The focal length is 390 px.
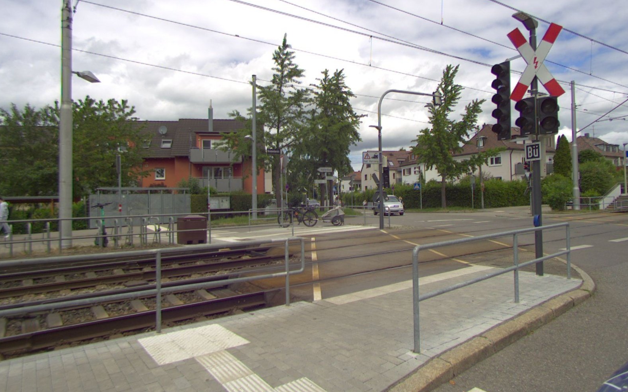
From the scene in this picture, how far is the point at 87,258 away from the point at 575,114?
30.8 metres

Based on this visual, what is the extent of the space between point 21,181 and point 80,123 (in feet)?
15.7

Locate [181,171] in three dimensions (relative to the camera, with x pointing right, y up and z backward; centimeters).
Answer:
(-1276, 226, -3743)

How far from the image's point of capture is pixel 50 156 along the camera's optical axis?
2434 centimetres

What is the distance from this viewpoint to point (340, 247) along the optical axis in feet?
36.8

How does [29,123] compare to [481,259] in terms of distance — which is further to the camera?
[29,123]

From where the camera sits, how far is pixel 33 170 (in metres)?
22.9

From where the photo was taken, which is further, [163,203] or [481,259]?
[163,203]

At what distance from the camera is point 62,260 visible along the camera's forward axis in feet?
29.9

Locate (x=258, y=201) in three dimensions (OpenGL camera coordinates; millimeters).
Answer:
(-3690, -364, -26022)

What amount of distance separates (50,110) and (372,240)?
23955 millimetres

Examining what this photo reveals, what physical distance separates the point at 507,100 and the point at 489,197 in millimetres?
37430

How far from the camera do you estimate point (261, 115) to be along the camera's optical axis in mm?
27060

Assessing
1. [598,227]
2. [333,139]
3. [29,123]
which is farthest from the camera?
[333,139]

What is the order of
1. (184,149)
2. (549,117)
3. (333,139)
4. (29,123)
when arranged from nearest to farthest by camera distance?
(549,117) < (29,123) < (333,139) < (184,149)

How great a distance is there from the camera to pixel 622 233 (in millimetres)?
13422

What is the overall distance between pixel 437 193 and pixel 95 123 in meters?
32.4

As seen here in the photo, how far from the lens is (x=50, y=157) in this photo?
24.2 m

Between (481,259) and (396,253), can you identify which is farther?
(396,253)

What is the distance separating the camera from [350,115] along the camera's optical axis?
3223 cm

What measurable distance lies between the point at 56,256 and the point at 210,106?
3237cm

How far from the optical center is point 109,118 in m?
27.9

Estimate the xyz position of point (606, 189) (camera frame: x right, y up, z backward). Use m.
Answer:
(23.22, 0.48, -32.00)
